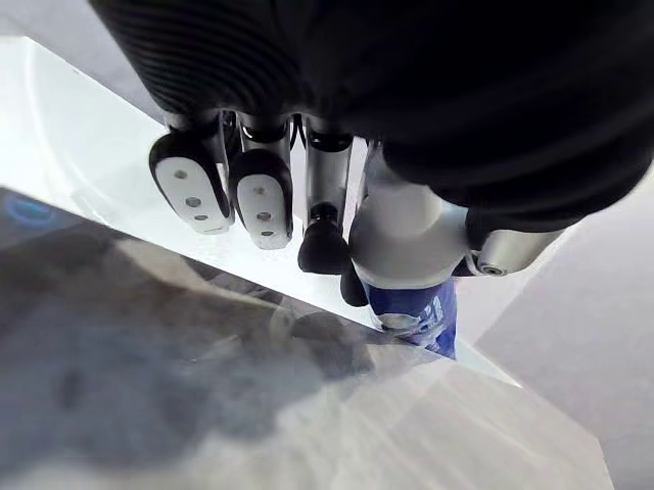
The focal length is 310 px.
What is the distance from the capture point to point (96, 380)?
0.151ft

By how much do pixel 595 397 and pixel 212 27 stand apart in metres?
0.897

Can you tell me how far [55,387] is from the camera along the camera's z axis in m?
0.042

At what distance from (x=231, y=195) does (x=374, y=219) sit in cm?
5.1

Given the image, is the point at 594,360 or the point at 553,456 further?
the point at 594,360

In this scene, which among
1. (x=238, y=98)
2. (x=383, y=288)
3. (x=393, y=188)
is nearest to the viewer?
(x=238, y=98)

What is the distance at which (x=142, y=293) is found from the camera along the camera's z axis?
0.087 m

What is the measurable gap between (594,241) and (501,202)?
0.797 metres

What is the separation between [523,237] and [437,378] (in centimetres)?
7.4

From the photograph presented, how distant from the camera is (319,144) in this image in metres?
0.110

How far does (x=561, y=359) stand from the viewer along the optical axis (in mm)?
684

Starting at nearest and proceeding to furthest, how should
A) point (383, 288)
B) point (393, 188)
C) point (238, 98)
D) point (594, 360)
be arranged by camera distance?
1. point (238, 98)
2. point (393, 188)
3. point (383, 288)
4. point (594, 360)

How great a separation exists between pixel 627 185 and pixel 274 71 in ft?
0.233

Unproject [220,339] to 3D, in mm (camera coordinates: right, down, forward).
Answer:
(-34, 25, 91)

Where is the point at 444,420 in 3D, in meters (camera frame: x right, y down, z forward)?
(0.039, 0.061, 0.115)

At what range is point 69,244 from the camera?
0.086m

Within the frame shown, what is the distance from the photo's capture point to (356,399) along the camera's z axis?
101 millimetres

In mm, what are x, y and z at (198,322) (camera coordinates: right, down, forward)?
(-40, 20, 91)

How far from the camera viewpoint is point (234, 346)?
0.092 m

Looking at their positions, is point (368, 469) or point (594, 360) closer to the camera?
point (368, 469)

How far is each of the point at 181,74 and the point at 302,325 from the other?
0.086m

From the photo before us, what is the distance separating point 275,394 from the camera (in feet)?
0.282

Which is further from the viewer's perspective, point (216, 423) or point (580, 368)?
point (580, 368)
